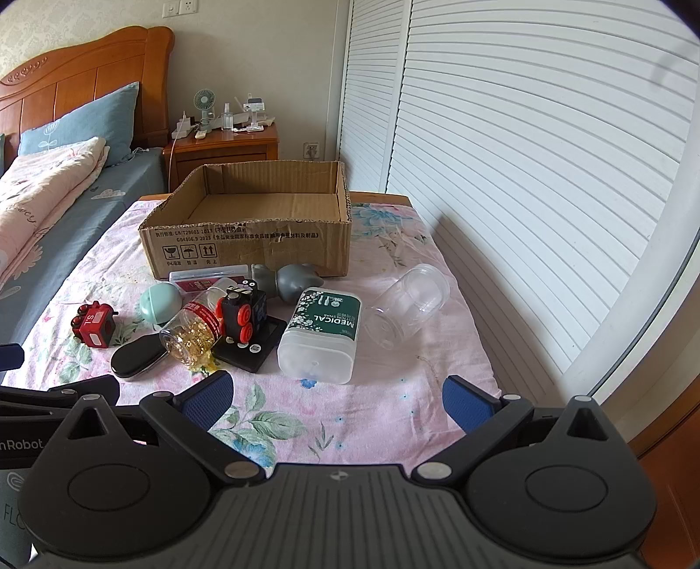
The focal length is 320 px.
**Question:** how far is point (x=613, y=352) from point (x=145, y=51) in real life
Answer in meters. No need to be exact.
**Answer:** 1.79

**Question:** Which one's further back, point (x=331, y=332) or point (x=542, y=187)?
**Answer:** point (x=542, y=187)

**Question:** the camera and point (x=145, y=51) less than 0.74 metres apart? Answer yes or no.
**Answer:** no

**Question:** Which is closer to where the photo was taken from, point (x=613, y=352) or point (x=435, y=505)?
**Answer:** point (x=435, y=505)

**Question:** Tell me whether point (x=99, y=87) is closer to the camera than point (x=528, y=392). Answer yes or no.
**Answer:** no

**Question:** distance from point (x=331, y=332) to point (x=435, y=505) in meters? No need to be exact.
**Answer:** 0.23

